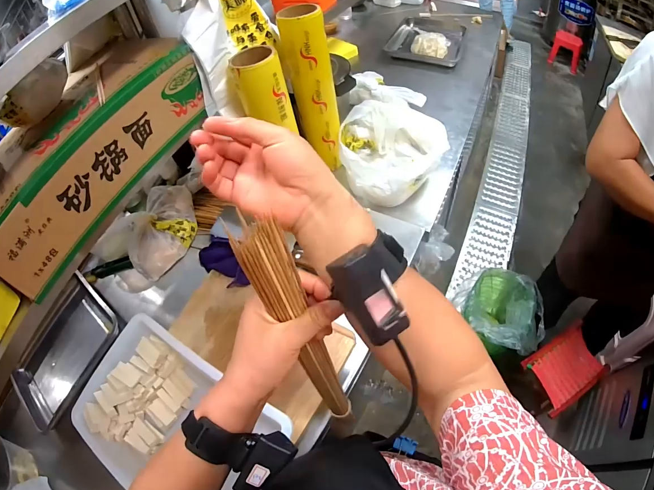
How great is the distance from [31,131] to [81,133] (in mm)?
207

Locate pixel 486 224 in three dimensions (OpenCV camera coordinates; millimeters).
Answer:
(858, -97, 1720)

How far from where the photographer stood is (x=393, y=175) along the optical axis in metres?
0.69

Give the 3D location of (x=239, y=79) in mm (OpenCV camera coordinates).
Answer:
(-150, -280, 529)

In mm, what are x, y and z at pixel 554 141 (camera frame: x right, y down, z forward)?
(1536, -666, 1891)

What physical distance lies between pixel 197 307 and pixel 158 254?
149mm

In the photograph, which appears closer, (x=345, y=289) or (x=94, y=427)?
(x=345, y=289)

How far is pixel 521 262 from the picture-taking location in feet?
5.48

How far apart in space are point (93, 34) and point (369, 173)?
2.231 feet

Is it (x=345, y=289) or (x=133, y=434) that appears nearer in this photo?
(x=345, y=289)

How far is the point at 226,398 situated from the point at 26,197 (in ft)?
1.21

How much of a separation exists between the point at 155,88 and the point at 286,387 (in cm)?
55.4

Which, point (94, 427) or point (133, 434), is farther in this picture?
point (133, 434)

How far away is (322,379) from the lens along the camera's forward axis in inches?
13.72

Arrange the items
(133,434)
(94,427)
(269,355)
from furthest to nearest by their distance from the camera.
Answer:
(133,434) > (94,427) > (269,355)

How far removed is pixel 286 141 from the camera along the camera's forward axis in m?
0.26

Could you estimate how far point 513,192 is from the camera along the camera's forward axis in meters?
1.87

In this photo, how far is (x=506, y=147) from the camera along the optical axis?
2.06 m

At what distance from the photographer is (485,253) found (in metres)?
1.62

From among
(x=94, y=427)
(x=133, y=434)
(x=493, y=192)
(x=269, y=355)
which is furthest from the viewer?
(x=493, y=192)

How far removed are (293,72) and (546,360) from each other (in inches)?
46.57

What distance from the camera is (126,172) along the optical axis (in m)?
0.46

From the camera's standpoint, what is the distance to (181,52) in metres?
0.46
